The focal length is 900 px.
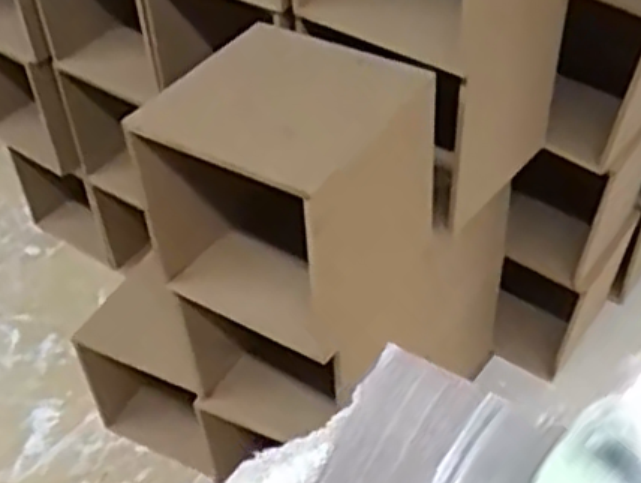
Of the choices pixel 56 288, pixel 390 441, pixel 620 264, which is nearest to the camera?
pixel 390 441

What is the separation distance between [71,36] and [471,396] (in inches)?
20.32

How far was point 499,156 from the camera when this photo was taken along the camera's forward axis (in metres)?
0.535

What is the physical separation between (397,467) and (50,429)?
49.9cm

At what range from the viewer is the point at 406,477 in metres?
0.275

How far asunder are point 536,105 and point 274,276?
19.2cm

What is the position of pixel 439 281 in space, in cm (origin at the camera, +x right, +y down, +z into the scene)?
(7.3, 2.4, 55.1)

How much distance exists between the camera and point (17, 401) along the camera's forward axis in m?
0.740

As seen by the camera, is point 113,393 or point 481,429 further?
point 113,393

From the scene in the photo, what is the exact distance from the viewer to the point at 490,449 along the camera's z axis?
11.14 inches

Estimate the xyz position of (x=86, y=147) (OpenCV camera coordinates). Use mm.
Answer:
(-196, -78, 758)

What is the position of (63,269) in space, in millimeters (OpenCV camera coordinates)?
(-244, 27, 857)

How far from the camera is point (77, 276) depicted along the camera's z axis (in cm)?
85.1

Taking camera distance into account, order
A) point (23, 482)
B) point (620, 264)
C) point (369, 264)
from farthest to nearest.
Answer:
point (620, 264), point (23, 482), point (369, 264)

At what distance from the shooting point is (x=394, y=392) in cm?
29.1

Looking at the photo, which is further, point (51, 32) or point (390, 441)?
point (51, 32)

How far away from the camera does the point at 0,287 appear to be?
856 mm

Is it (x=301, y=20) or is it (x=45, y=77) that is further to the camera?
(x=45, y=77)

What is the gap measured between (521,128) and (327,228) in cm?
18.4

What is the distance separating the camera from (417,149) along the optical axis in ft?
1.499

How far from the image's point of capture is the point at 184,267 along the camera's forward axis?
509 mm

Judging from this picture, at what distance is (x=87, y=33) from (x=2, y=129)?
0.186m

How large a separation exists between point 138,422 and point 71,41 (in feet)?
1.007
